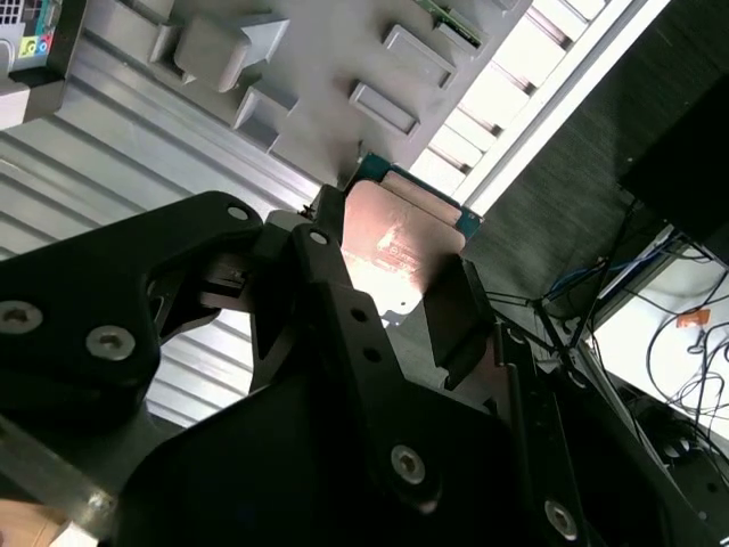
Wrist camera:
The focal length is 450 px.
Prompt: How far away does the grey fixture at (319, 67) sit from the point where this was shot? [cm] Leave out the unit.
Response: 34.7

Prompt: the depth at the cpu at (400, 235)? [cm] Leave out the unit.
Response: 14.7

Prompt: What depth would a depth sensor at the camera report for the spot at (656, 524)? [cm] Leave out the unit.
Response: 8.0

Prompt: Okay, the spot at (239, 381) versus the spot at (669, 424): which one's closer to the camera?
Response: spot at (239, 381)

